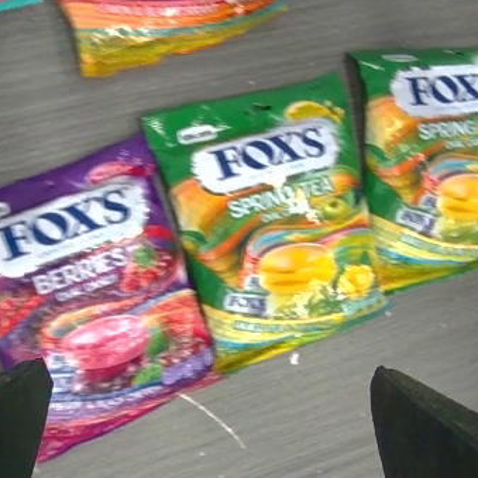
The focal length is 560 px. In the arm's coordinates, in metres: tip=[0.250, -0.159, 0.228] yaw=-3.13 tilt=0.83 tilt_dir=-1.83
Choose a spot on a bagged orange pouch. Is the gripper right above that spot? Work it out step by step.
Bagged orange pouch: at (133, 19)
Spot straight below the gripper: (122, 309)
Offset right in the picture ≈ 0.006 m
Offset up in the picture ≈ 0.165 m
Picture right, in the arm's axes = (cos(yaw), sin(yaw)) = (cos(-3.13), sin(-3.13)) = (-1.000, -0.012)
Picture up, in the arm's axes = (-sin(yaw), cos(yaw)) = (0.012, -1.000)
Move = offset right × picture right + offset up × picture up = 0.006 × (-1.000, -0.012) + 0.165 × (0.012, -1.000) = (-0.004, -0.165) m
New position = tip + move = (0.250, -0.159) + (-0.004, -0.165) = (0.246, -0.324) m
Length of the move = √((-0.004)² + (-0.165)²) = 0.165 m
Lined up (within 0.02 m)? 0.165 ≥ 0.02, so no
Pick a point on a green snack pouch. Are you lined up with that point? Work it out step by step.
Green snack pouch: at (261, 167)
Spot straight below the gripper: (122, 309)
Offset right in the picture ≈ 0.085 m
Offset up in the picture ≈ 0.087 m
Picture right, in the arm's axes = (cos(yaw), sin(yaw)) = (cos(-3.13), sin(-3.13)) = (-1.000, -0.012)
Picture up, in the arm's axes = (-sin(yaw), cos(yaw)) = (0.012, -1.000)
Move = offset right × picture right + offset up × picture up = 0.085 × (-1.000, -0.012) + 0.087 × (0.012, -1.000) = (-0.084, -0.088) m
New position = tip + move = (0.250, -0.159) + (-0.084, -0.088) = (0.166, -0.247) m
Length of the move = √((-0.084)² + (-0.088)²) = 0.122 m
Lined up (within 0.02 m)? 0.122 ≥ 0.02, so no
